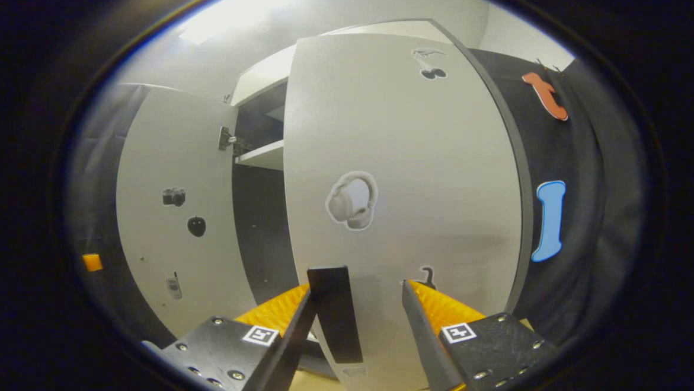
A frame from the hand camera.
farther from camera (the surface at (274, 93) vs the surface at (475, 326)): The surface at (274, 93)
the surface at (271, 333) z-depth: 6 centimetres
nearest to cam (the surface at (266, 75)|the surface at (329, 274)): The surface at (329, 274)
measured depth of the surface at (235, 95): 37 centimetres
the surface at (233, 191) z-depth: 36 centimetres
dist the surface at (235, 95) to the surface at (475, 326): 59 centimetres
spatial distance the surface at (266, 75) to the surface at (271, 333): 50 centimetres
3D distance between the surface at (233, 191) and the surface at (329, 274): 34 centimetres
